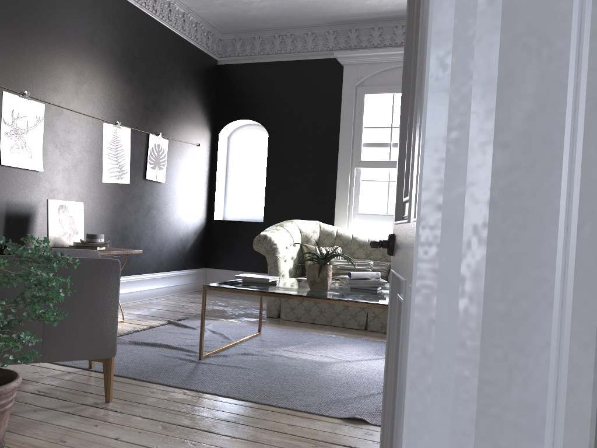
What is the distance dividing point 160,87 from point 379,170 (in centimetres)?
309

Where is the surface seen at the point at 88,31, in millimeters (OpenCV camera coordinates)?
(-2200, -2125, 5410)

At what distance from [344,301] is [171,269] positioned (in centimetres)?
419

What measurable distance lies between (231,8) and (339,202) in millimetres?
2966

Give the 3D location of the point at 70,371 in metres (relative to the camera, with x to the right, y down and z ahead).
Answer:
(-1.49, 0.90, 3.39)

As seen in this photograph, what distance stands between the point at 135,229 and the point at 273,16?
3.45 meters

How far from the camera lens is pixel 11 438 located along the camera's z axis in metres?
2.34

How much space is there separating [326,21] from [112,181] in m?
3.66

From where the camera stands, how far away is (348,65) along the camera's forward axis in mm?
7107

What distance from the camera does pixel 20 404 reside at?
2.76 metres

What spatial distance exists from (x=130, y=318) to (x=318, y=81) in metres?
4.20

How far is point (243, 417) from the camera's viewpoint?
277 centimetres

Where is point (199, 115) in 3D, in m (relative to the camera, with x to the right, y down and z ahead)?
(-1.45, -1.73, 7.56)

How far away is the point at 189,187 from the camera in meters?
7.42

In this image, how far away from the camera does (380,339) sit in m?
5.01

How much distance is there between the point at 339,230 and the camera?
6651mm

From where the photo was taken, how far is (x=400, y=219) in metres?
1.74

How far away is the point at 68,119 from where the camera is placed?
17.2 feet

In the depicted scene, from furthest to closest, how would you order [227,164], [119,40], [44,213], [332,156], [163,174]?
1. [227,164]
2. [332,156]
3. [163,174]
4. [119,40]
5. [44,213]

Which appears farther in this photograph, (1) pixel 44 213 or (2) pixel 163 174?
(2) pixel 163 174

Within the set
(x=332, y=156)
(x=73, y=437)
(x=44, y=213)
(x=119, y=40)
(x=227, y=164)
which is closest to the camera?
(x=73, y=437)

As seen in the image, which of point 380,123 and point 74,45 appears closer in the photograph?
point 74,45

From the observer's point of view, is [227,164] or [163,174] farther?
[227,164]
